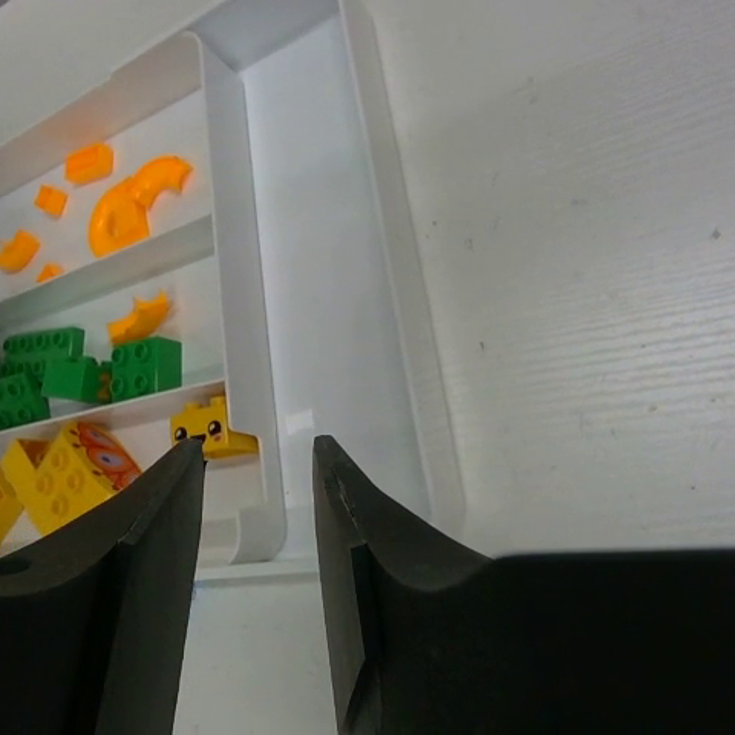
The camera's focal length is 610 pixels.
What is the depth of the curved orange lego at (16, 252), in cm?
42.0
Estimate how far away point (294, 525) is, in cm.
27.1
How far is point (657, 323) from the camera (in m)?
0.213
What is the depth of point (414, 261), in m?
0.258
